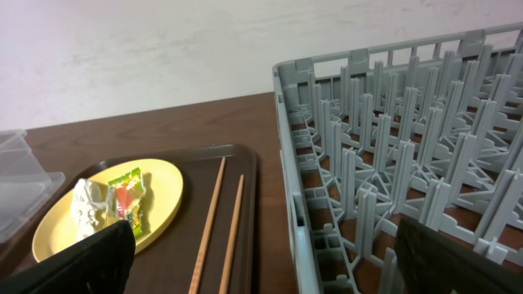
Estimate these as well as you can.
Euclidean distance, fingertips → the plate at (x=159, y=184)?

32.0 centimeters.

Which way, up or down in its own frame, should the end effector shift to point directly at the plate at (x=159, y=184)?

Down.

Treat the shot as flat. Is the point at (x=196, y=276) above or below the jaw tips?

Below.

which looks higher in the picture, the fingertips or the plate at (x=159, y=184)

The plate at (x=159, y=184).

